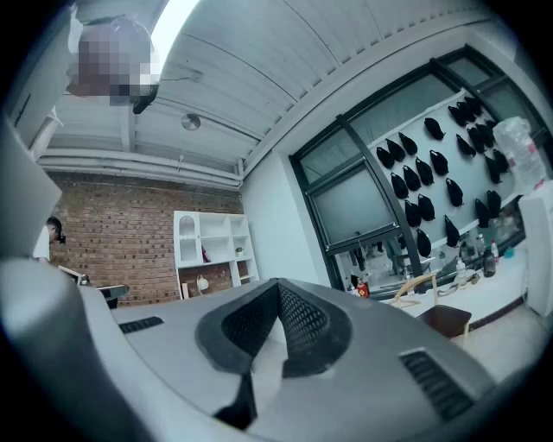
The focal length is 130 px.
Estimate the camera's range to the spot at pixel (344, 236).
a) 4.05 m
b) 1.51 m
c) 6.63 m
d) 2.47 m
b) 1.51 m
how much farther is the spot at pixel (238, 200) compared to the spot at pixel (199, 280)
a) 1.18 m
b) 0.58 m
a) 1.18 m
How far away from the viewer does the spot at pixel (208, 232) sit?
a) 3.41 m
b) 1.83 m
b) 1.83 m
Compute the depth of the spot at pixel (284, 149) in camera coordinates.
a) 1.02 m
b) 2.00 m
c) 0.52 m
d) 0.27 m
b) 2.00 m
